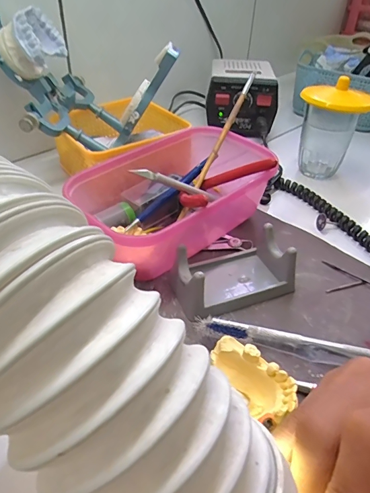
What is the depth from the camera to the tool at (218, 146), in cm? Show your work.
Opposite edges: (254, 73), (179, 220)
Physical span across the line of sight ≈ 17.3 cm
Span in pixels = √((254 − 179)² + (220 − 73)²) = 165 px
Focal length ≈ 380 px
Depth = focal length × physical span / span in pixels = 380 × 17.3 / 165 = 39.8 cm
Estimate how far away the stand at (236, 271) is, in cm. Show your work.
Opposite edges: (172, 287), (296, 253)
Physical span across the line of sight ≈ 10.7 cm
Span in pixels = √((296 − 172)² + (287 − 253)²) = 129 px
Depth = focal length × physical span / span in pixels = 380 × 10.7 / 129 = 31.5 cm
